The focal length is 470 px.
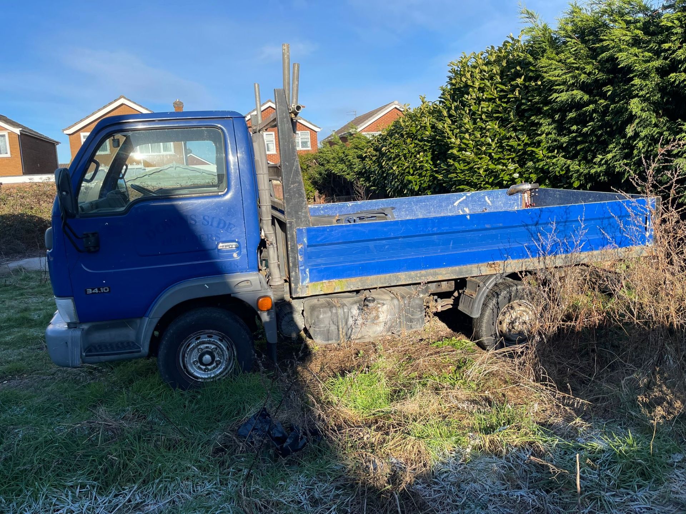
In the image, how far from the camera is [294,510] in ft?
8.96

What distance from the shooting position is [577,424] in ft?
10.9

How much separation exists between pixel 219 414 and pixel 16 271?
1004 cm

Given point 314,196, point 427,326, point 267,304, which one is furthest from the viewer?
point 314,196

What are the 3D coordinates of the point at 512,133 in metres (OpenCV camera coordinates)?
(2.74, -1.99, 7.61)

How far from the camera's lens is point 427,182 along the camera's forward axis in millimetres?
9711

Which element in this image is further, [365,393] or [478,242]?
[478,242]

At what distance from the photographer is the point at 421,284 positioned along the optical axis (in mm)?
4633

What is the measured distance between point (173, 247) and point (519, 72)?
6262 millimetres

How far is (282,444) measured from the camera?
10.4 ft

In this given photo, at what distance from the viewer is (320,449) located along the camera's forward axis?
10.6ft

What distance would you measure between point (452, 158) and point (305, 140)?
2693cm

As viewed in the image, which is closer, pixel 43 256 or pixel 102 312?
pixel 102 312

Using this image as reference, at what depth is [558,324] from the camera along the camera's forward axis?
4.06m

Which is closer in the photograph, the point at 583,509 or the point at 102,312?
the point at 583,509

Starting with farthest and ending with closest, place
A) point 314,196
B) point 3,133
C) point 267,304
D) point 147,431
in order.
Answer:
point 3,133
point 314,196
point 267,304
point 147,431

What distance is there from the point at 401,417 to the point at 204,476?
1399 mm

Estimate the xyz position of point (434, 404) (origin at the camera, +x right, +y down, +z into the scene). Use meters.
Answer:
(0.68, 1.11, 3.54)

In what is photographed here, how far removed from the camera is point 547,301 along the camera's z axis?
4117mm

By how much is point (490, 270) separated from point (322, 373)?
6.24ft

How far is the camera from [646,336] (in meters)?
3.79

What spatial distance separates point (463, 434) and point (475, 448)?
0.50 ft

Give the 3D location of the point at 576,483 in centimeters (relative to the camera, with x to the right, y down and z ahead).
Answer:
(135, 131, 273)
